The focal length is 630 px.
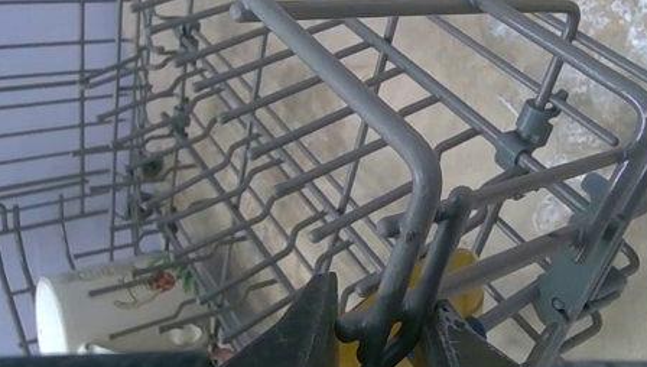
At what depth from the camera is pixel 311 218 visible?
42.8 centimetres

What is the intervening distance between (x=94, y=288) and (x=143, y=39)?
0.21 m

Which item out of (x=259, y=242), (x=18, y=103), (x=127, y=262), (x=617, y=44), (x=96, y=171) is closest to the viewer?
(x=617, y=44)

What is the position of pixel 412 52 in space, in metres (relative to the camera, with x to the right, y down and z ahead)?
(0.048, -0.071, 0.333)

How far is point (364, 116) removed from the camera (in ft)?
0.35

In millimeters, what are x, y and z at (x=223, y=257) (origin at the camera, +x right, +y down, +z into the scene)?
(-84, 63, 556)

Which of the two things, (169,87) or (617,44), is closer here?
(617,44)

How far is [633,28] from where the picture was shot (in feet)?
0.74

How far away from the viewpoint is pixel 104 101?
61.2cm

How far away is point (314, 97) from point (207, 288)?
0.714 ft

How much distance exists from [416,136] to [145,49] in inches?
18.53

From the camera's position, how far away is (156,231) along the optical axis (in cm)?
58.6

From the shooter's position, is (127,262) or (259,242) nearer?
(259,242)

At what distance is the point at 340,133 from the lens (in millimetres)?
401

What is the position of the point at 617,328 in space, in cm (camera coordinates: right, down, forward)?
(12.4, 6.1, 25.7)

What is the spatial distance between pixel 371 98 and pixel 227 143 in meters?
0.41

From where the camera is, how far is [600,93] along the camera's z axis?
0.24 metres

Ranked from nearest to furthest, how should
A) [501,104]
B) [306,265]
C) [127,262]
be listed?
[501,104] < [306,265] < [127,262]

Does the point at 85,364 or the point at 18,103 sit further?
the point at 18,103

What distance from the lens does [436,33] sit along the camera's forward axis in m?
0.31

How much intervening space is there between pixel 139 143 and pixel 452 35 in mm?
357

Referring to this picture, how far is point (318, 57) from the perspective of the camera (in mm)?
115

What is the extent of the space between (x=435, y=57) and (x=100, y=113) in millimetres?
398
